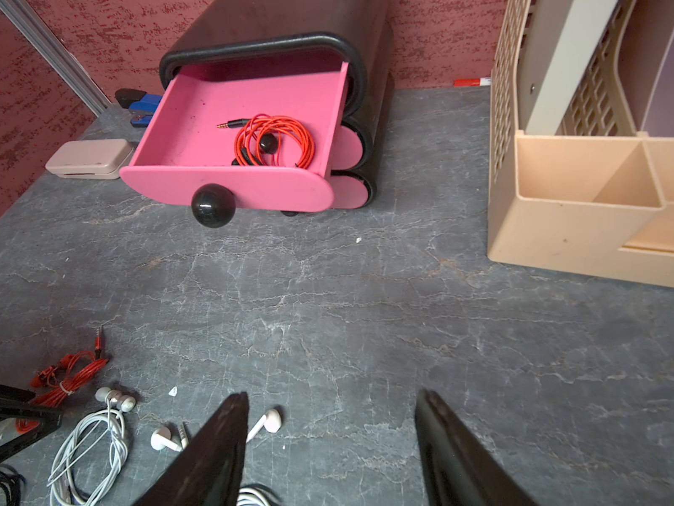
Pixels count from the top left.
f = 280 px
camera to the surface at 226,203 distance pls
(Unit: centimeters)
20.1 centimeters.
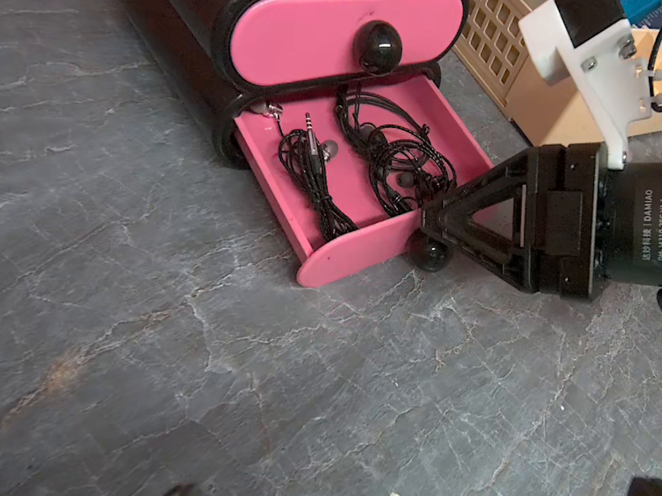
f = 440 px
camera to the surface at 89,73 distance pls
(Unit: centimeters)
35.8 centimeters.
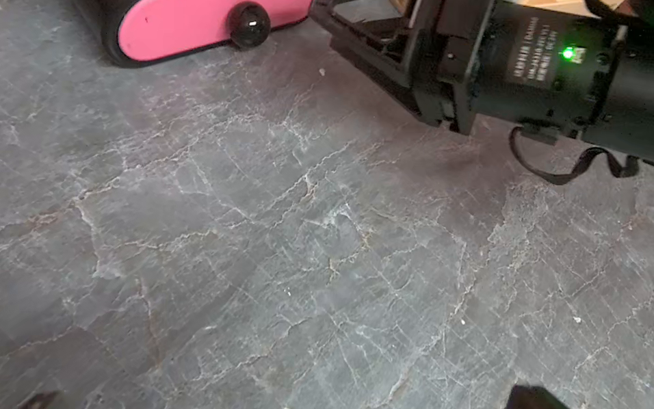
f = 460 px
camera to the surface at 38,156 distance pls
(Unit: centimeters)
24.4 centimeters.
